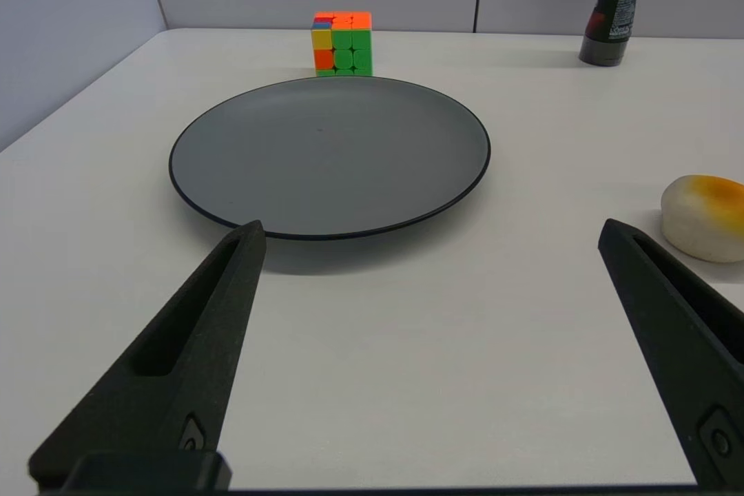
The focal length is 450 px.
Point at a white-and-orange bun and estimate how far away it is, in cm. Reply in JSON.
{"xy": [723, 216], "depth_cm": 24.5}
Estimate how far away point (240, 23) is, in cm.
57.7
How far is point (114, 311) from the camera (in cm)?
22.9
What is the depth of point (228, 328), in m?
0.088
